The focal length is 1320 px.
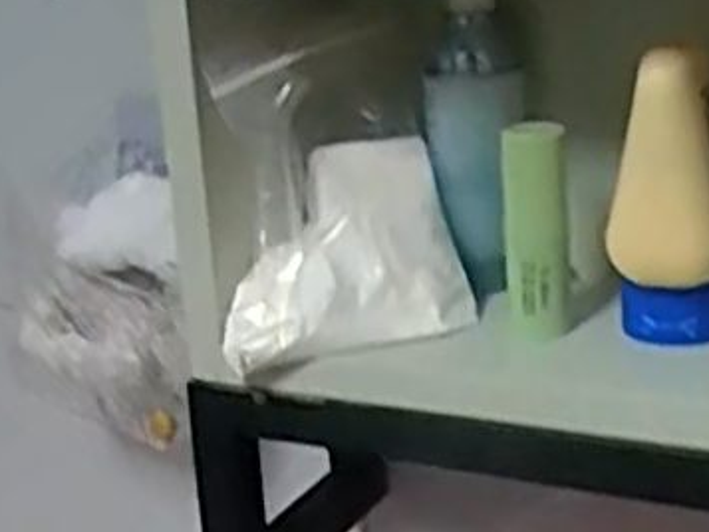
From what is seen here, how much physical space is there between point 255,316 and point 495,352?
88 mm

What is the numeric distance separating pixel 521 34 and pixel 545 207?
0.073m

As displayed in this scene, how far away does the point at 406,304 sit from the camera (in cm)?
46.8

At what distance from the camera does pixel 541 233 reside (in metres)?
0.448

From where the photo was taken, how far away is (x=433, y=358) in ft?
1.527

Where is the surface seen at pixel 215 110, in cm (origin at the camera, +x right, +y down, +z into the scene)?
(-4.8, -5.4, 45.7)

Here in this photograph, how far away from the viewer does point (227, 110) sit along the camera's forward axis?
1.504 ft

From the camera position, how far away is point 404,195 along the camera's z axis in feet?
1.561

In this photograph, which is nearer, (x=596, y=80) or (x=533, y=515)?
(x=596, y=80)

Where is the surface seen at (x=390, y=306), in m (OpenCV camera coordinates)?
(0.013, 0.014, 0.466)

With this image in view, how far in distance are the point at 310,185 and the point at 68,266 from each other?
0.129 metres

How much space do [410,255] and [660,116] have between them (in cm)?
10.3

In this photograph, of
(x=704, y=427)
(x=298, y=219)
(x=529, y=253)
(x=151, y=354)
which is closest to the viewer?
(x=704, y=427)

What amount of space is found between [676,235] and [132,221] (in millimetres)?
239

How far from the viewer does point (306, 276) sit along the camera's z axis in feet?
1.541

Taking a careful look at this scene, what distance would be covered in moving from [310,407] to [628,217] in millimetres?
129

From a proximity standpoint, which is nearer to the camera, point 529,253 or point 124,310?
point 529,253

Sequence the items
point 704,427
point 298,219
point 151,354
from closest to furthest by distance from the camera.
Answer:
point 704,427
point 298,219
point 151,354

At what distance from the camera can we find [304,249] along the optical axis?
47.9 centimetres

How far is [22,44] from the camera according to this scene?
84.6 centimetres

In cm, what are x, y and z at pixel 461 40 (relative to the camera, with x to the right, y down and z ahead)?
(3.9, -8.3, 48.9)

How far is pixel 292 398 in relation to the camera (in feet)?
1.534

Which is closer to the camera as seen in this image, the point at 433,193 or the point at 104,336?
the point at 433,193
